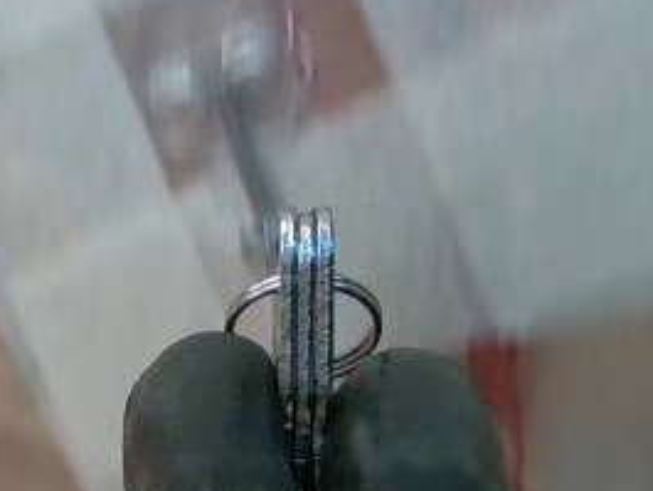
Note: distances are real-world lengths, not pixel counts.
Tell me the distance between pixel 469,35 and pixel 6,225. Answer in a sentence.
My estimate is 0.067 metres.
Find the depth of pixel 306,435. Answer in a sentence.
I'd estimate 0.096 metres.
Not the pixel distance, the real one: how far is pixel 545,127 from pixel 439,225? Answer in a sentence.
My estimate is 0.017 metres.
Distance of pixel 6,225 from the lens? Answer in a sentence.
That's 0.136 metres.
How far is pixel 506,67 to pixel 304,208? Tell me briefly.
Looks like 0.030 metres.
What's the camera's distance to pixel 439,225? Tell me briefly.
Roughly 0.128 metres from the viewpoint.
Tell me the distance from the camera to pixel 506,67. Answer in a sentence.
I'd estimate 0.121 metres.
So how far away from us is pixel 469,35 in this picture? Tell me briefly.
0.121 metres from the camera.
